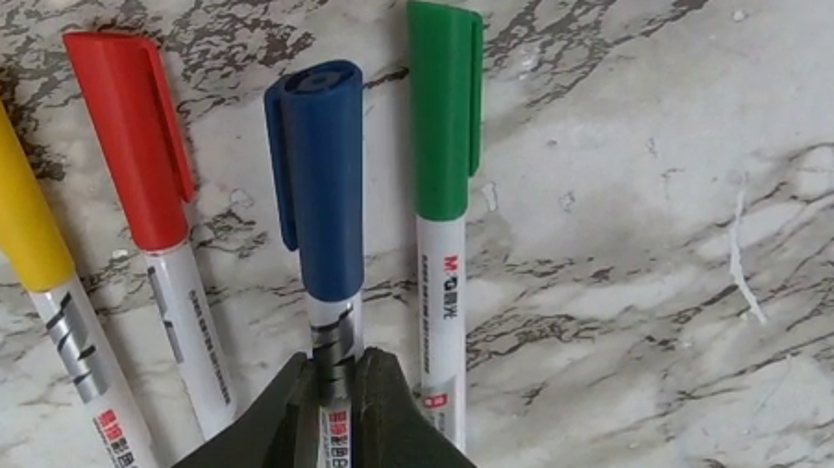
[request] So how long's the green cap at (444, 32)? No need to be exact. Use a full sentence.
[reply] The longest measurement of the green cap at (444, 32) is around 4 centimeters.
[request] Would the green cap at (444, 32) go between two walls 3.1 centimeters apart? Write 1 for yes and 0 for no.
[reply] 1
